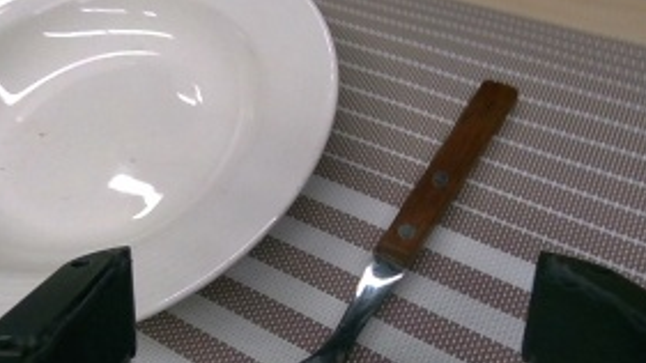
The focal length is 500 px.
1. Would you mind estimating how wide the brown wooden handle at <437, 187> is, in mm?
roughly 15 mm
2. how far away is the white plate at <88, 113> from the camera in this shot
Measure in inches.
roughly 9.1 in
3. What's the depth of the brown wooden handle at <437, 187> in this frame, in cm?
roughly 18.7 cm
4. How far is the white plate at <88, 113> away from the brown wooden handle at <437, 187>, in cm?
roughly 15.9 cm
